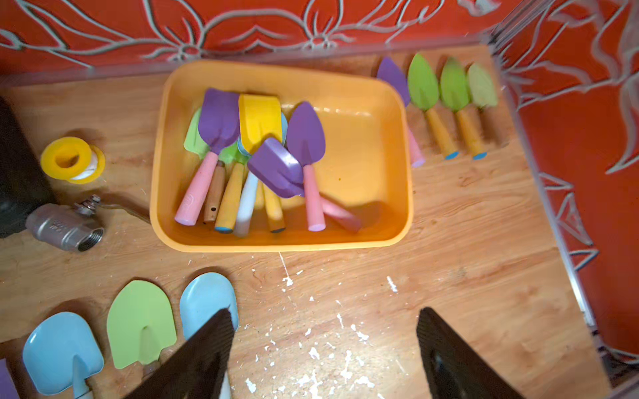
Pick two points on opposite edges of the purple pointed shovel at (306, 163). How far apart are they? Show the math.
Real size: about 17.5 cm
Endpoints: (306, 101), (306, 211)
Size in the image = 211 - 101 = 110 px
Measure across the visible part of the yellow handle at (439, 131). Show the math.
Real size: about 10.7 cm
Endpoints: (429, 109), (453, 158)
Size in the image = sqrt((453 - 429)^2 + (158 - 109)^2) = 55 px
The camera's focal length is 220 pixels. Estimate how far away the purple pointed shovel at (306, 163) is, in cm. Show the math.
Depth = focal length * real size / size in the image = 220 * 17.5 / 110 = 35.0 cm
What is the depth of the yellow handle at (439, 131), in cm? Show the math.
Depth = focal length * real size / size in the image = 220 * 10.7 / 55 = 42.8 cm
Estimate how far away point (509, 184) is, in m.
0.47
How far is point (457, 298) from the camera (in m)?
0.40
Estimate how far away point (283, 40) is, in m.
0.42
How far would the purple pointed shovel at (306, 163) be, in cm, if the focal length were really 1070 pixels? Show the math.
Depth = focal length * real size / size in the image = 1070 * 17.5 / 110 = 170.2 cm
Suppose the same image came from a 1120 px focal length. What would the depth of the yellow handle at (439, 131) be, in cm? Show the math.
Depth = focal length * real size / size in the image = 1120 * 10.7 / 55 = 217.9 cm
